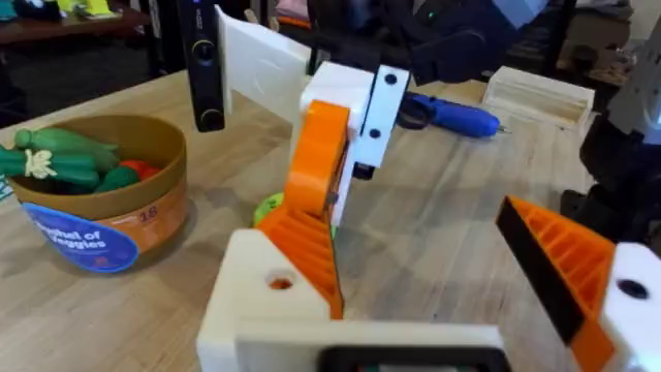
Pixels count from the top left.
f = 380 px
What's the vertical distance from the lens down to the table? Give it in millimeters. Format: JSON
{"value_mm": 284}

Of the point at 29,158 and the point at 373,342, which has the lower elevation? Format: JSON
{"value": "point at 29,158"}

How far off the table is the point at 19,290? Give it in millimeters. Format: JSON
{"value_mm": 0}

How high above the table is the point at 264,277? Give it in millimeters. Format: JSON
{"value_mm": 217}

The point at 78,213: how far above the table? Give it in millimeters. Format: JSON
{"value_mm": 85}

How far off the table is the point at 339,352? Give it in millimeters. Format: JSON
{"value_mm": 224}

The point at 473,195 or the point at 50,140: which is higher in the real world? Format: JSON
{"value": "point at 50,140"}

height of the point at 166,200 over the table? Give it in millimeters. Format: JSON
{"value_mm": 72}

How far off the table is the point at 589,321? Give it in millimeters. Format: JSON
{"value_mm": 215}

